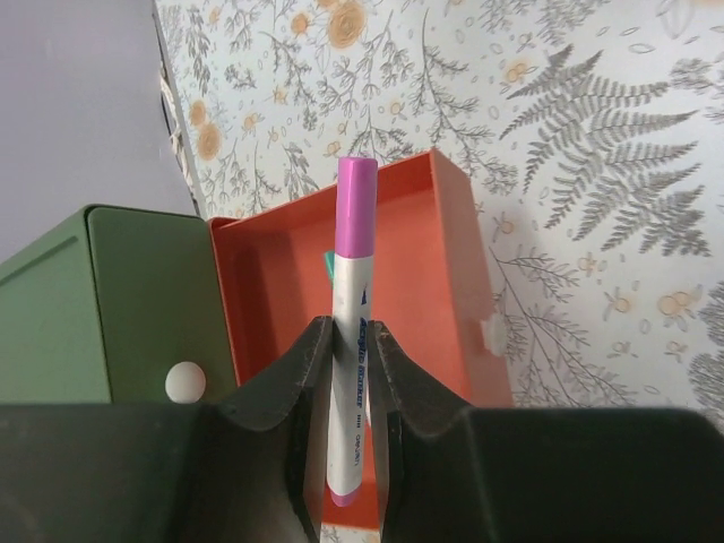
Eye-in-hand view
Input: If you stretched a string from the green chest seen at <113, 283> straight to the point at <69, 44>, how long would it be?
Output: 41.9 cm
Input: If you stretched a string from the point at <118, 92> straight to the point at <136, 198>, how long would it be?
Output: 13.9 cm
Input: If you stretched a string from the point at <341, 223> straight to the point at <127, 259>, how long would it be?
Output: 14.2 cm
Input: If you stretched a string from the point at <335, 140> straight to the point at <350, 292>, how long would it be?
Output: 29.4 cm
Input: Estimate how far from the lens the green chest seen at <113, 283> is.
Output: 21.0 cm
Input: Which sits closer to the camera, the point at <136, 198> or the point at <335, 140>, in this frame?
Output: The point at <335, 140>
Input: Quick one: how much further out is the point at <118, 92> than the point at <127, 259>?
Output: 29.5 cm
